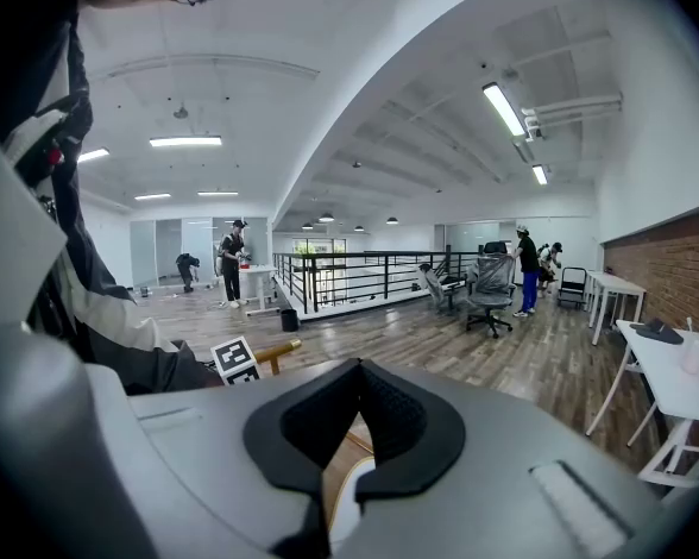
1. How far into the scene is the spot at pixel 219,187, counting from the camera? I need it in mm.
4666 mm.
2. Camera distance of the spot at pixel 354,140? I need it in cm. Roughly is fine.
320 cm.
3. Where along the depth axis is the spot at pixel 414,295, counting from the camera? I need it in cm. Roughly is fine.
370 cm.
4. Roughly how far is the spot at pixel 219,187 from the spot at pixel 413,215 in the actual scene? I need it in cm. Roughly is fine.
648 cm.
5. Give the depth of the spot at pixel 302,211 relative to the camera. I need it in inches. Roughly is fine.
206 in.
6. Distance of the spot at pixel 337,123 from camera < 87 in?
Yes.
